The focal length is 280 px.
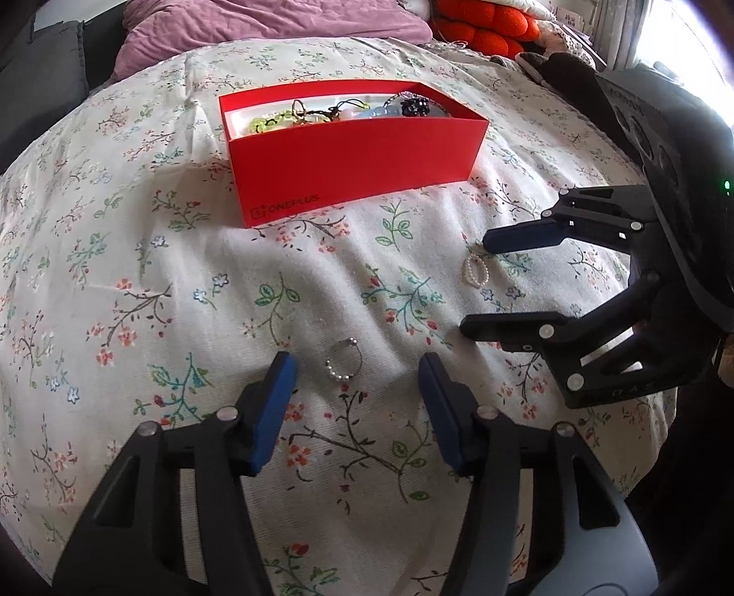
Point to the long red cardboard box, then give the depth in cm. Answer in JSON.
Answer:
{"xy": [348, 160], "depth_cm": 14.7}

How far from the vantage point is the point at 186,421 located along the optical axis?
0.093 meters

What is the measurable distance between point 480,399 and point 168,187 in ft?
0.753

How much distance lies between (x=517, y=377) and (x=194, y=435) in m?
0.139

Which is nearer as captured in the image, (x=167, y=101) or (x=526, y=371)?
(x=526, y=371)

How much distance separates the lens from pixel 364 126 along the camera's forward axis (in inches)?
5.21

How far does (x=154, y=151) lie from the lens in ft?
0.612

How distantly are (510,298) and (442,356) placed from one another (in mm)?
62

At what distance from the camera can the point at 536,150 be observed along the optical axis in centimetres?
27.5

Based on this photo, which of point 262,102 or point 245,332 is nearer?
point 245,332

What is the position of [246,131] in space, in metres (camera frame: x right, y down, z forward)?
(-0.066, -0.096, 0.145)

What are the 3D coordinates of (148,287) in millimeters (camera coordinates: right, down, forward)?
(-109, -1, 120)

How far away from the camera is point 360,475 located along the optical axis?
9.2 cm

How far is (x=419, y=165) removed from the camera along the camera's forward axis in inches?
6.79

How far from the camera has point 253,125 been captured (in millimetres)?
146

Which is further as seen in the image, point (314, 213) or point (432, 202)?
point (432, 202)

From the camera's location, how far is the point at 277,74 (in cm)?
28.3

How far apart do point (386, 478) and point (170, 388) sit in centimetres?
9.7
